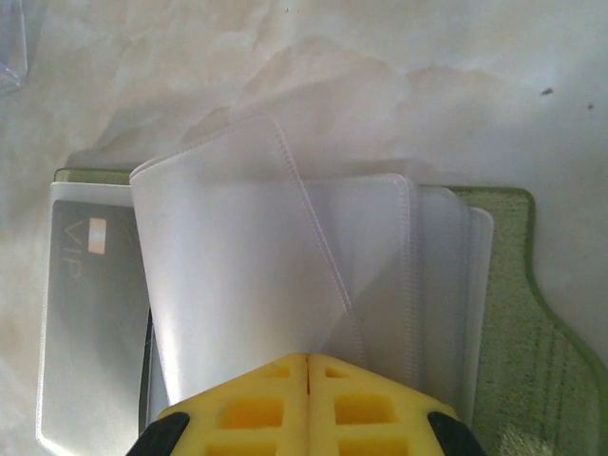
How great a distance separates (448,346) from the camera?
0.085 meters

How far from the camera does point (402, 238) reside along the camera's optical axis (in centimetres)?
8.5

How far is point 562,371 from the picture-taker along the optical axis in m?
0.076

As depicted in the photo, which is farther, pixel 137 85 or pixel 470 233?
pixel 137 85

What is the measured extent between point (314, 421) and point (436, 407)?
0.072ft

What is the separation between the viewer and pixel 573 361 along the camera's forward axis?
2.95 inches

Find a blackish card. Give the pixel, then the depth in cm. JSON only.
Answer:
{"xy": [91, 304], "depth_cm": 12.5}

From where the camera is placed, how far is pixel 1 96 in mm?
160

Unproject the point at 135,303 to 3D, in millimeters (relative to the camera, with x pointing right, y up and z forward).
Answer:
(-53, -22, 116)

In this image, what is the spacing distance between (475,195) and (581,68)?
0.102 feet

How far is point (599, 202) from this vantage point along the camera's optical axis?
0.239 feet

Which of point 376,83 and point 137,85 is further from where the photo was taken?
point 137,85

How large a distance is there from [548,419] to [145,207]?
113 millimetres

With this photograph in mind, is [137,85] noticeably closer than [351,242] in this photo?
No

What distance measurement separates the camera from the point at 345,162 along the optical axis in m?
0.095

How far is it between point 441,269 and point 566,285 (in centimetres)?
2.4

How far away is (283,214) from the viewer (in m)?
0.095

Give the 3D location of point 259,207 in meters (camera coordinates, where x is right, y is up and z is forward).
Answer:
(-0.012, 0.006, 0.097)
